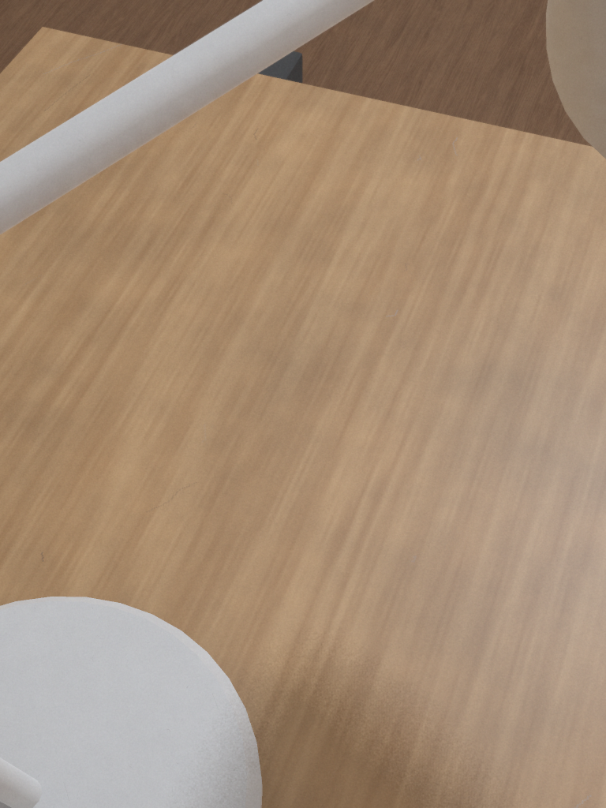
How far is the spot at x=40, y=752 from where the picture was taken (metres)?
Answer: 0.423 m
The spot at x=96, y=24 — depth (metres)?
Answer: 2.088 m
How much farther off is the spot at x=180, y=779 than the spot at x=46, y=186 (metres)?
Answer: 0.181 m
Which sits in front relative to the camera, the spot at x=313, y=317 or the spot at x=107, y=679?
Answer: the spot at x=107, y=679
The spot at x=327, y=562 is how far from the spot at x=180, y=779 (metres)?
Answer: 0.115 m
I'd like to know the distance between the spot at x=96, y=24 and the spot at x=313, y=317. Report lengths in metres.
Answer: 1.671 m
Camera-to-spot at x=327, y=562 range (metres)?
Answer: 0.493 m
